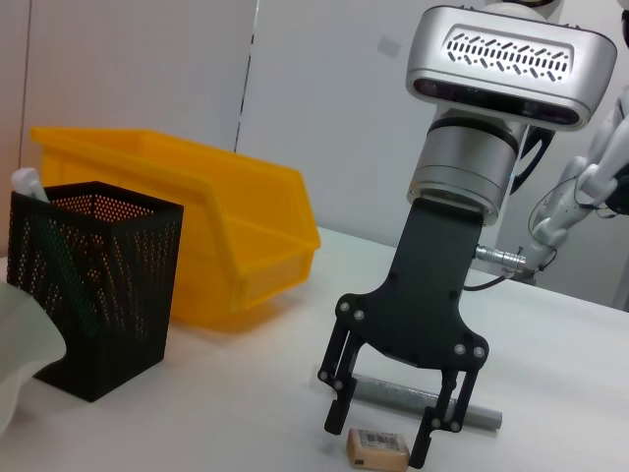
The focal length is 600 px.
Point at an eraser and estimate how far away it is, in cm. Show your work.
Pixel: (377, 446)
Edges: (346, 447), (409, 455)
Size in pixels = √((409 - 346)² + (455 - 447)²) = 64 px
True size ≈ 3.6 cm
Depth = focal length · true size / size in pixels = 600 · 3.6 / 64 = 33.8 cm
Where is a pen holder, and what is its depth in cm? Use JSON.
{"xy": [93, 285], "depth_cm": 33.4}
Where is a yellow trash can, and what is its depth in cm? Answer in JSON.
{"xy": [196, 225], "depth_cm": 44.2}
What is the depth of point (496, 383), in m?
0.48
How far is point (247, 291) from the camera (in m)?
0.45
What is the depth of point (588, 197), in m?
1.80
